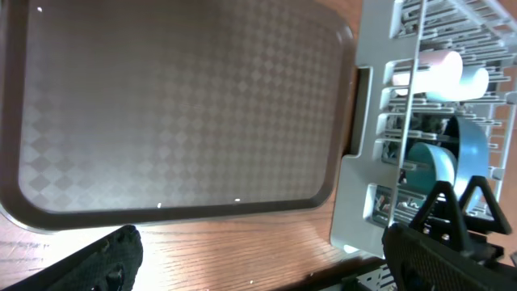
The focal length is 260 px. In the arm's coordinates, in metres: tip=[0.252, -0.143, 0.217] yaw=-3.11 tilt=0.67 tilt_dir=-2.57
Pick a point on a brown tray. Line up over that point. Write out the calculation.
Brown tray: at (173, 97)
Where the gripper would land: (140, 154)
Gap right in the picture ≈ 0.035 m
Gap up in the picture ≈ 0.060 m
Picture right, in the arm's axes = (cos(yaw), sin(yaw)) = (cos(-3.11), sin(-3.11)) = (-1.000, -0.032)
Picture up, in the arm's axes = (-sin(yaw), cos(yaw)) = (0.032, -1.000)
Move = gap right · picture right + gap up · picture up = 0.035 · (-1.000, -0.032) + 0.060 · (0.032, -1.000) = (-0.033, -0.061) m
Goal = tip + move = (0.252, -0.143) + (-0.033, -0.061) = (0.219, -0.204) m
Distance to move = √((-0.033)² + (-0.061)²) = 0.069 m
Lined up already (within 0.02 m)? 0.069 ≥ 0.02, so no
